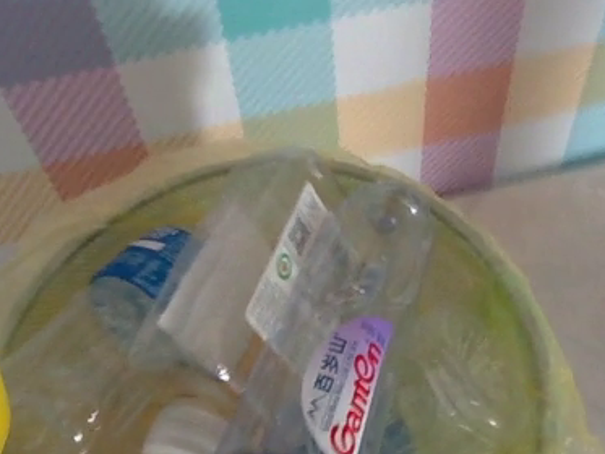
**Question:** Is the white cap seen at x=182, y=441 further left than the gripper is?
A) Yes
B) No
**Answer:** A) Yes

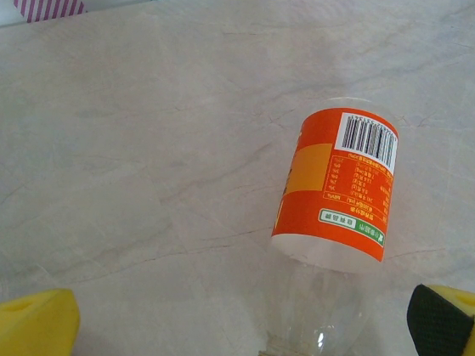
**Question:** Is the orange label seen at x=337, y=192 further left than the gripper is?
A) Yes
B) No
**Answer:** B) No

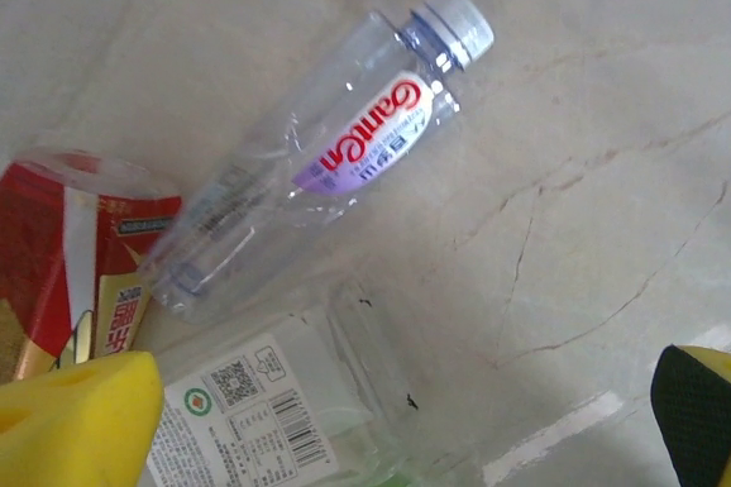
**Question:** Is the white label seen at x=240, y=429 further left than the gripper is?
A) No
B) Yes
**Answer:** B) Yes

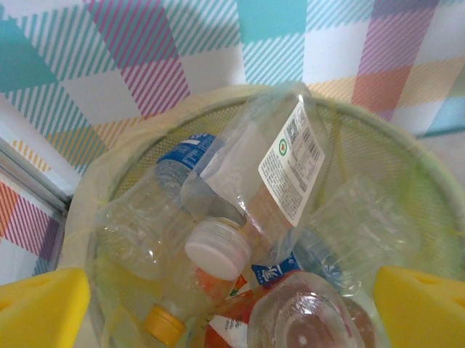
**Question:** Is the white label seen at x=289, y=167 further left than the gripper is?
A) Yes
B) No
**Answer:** B) No

